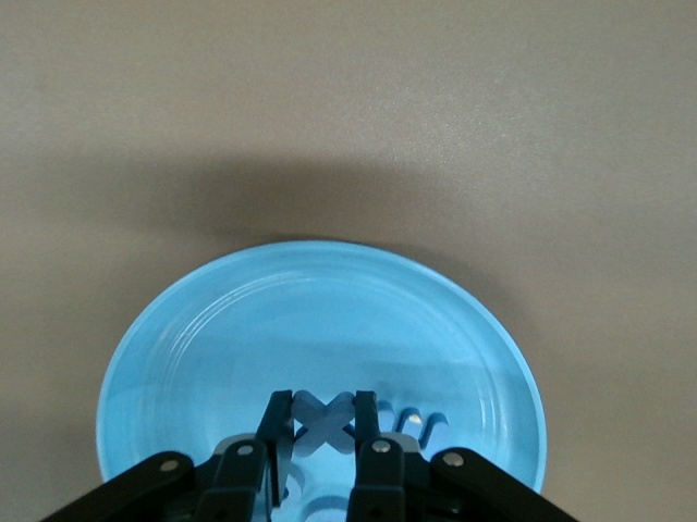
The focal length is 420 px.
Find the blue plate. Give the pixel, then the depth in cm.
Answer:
(317, 315), 19.0 cm

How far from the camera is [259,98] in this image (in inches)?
6.88

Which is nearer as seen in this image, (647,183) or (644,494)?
(647,183)

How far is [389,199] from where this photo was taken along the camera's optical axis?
18.2 cm

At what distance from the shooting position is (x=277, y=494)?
0.13 metres

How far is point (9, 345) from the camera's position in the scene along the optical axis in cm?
20.1

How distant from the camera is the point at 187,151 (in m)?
0.18

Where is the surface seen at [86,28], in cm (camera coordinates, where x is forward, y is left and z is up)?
(17.0, 10.8, 9.6)

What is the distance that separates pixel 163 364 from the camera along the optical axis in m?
0.19

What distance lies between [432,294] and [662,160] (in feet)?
0.37

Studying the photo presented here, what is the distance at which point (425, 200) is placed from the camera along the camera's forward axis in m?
0.18

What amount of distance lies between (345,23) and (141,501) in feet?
0.57

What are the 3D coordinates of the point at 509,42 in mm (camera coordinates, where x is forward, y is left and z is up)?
(167, -63, 88)

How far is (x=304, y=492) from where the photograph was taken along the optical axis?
0.688 feet

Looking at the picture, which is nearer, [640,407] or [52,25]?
[52,25]

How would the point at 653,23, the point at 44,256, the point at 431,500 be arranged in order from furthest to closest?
1. the point at 44,256
2. the point at 653,23
3. the point at 431,500

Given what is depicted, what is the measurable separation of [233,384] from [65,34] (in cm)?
16.6

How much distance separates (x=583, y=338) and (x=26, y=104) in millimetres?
266
